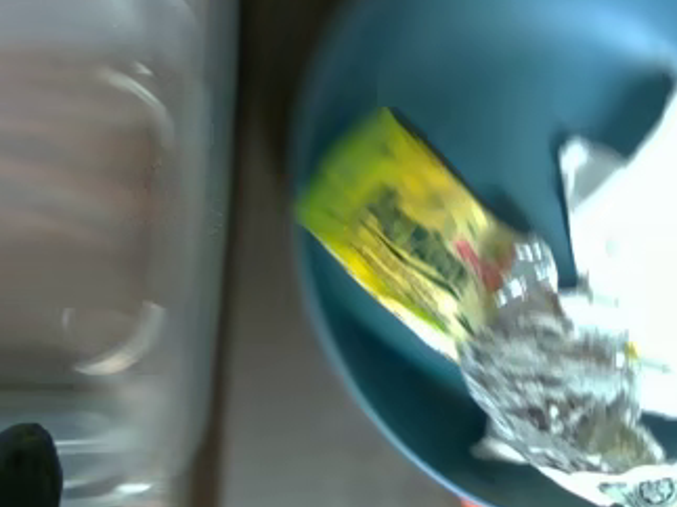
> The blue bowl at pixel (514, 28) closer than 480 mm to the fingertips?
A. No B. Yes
B
